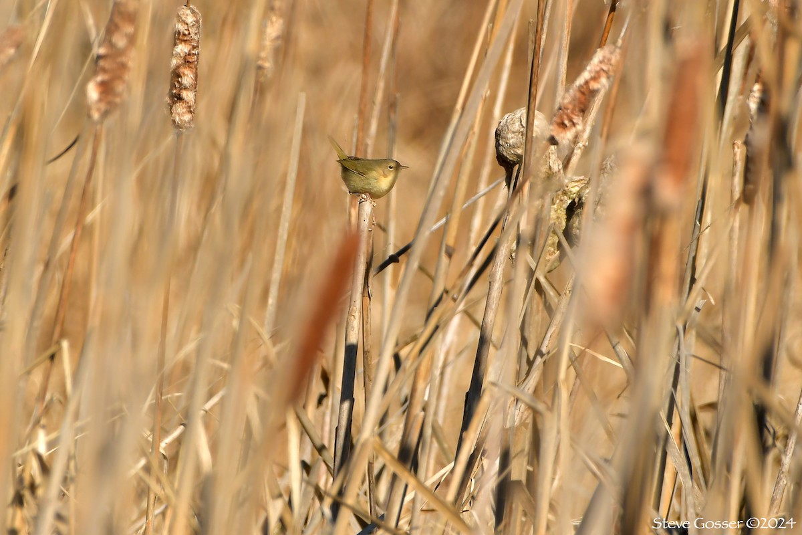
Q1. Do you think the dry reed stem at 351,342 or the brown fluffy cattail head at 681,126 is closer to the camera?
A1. the brown fluffy cattail head

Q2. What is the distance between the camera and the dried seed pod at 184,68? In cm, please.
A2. 142.0 centimetres

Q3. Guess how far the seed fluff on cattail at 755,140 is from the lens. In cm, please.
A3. 135.5 centimetres

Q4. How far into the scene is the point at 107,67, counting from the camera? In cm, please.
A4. 131.0 centimetres

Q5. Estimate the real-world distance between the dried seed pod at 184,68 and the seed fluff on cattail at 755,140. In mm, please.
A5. 730 millimetres

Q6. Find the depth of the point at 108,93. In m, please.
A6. 1.320 metres

